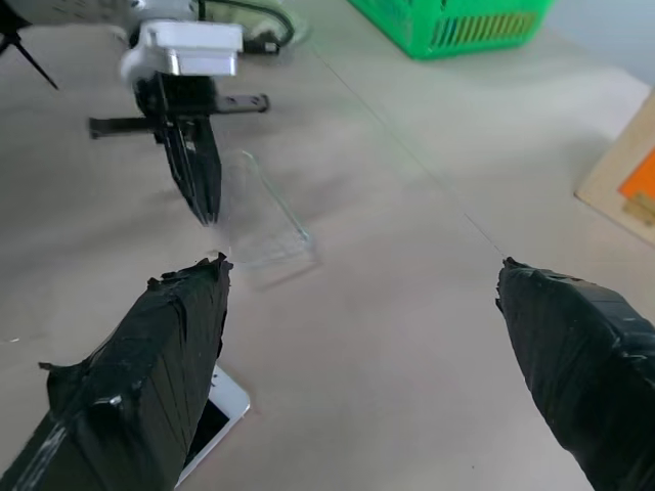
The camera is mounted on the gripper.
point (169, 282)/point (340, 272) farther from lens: Point (340, 272)
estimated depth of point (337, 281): 11.1 inches
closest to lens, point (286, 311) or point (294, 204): Point (286, 311)
